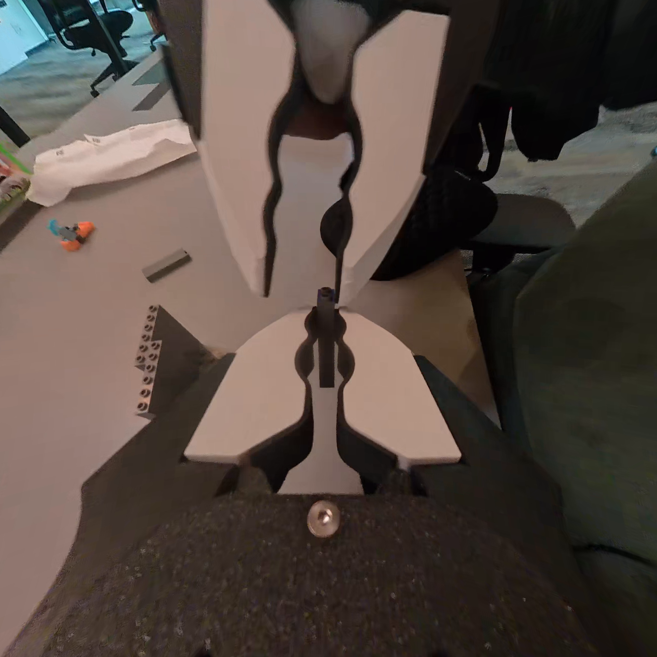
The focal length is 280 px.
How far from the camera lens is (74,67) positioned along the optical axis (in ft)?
11.24

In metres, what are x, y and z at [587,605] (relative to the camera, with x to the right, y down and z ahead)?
(0.041, 0.043, 0.043)

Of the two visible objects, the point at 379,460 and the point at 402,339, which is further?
the point at 402,339

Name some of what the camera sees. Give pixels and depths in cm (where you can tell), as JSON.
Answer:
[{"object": "thin dark grey lego plate", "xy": [326, 355], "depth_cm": 13.3}, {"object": "loose grey brick", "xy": [166, 265], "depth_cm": 30.2}, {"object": "dark grey wedge-plate assembly", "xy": [156, 359], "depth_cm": 17.5}, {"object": "white bag", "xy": [106, 156]}]

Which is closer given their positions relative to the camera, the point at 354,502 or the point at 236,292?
the point at 354,502

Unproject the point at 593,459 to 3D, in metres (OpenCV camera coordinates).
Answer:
(0.124, 0.061, 0.129)

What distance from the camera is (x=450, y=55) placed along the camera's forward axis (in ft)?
0.27

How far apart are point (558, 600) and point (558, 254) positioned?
7.95 inches

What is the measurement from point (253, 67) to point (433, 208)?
0.800ft

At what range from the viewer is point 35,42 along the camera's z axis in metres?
3.99

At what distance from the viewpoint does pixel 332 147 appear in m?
0.41

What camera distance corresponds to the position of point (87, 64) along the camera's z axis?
3404 mm

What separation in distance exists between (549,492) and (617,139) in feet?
7.70

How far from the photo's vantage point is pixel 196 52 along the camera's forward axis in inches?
3.20

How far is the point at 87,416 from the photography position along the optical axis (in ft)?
0.74

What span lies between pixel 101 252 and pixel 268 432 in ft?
1.30

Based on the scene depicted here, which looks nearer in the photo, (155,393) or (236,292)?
(155,393)

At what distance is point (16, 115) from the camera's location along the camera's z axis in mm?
2780
